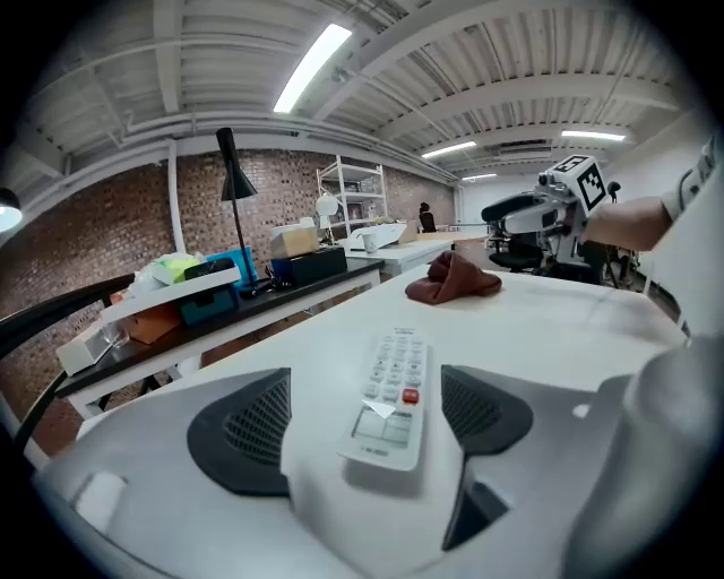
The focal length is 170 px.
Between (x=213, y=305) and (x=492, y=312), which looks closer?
(x=492, y=312)

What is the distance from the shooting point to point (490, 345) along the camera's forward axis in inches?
6.15

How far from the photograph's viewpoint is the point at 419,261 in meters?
0.751

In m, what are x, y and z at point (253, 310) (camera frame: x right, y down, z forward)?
(-0.280, 0.062, 0.384)

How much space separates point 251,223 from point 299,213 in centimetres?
75.2

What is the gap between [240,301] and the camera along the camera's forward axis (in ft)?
1.421

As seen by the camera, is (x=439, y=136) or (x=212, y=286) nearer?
(x=212, y=286)

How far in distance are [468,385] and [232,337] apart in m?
0.488

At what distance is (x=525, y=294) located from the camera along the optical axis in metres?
0.240

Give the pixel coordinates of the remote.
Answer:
(390, 396)

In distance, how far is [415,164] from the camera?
4000mm

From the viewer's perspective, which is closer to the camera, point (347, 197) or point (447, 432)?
point (447, 432)

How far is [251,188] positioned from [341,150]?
312.5 centimetres

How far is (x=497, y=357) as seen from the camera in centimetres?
13.8

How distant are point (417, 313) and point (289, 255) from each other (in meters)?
0.420

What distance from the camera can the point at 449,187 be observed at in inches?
229.03

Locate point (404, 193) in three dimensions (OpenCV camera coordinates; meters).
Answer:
(1.019, -2.413, 4.126)

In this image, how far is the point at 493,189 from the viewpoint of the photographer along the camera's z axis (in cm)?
455.8
